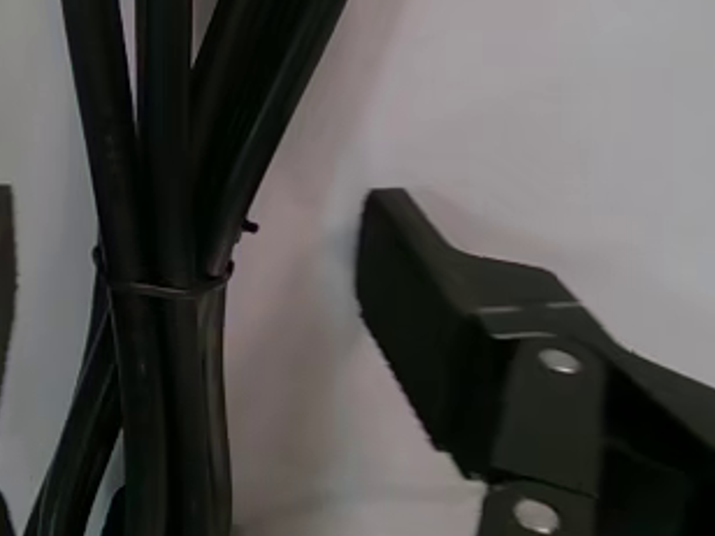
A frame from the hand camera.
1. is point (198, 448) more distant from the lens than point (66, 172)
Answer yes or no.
no
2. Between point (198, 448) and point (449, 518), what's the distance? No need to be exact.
2 inches
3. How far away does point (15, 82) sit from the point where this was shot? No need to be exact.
7 inches
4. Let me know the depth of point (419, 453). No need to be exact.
8 inches
